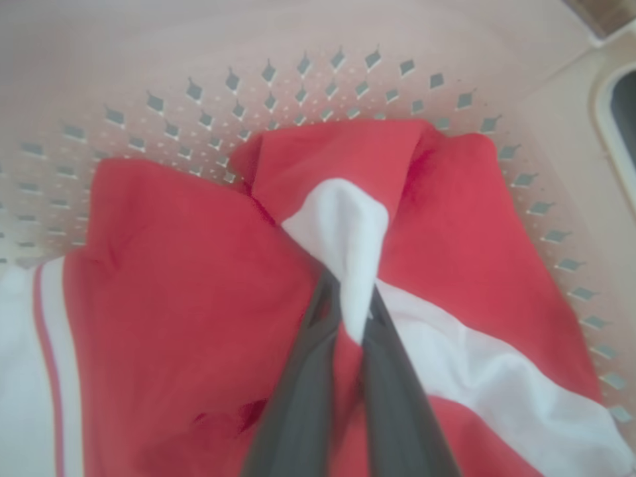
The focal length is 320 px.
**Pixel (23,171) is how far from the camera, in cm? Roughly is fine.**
14 cm

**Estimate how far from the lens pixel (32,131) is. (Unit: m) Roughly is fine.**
0.12 m

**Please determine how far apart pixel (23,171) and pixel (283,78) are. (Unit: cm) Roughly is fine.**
11 cm

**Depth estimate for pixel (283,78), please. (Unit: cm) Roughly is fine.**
14 cm

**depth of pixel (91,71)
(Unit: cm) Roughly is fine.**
11 cm

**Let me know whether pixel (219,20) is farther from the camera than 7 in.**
no

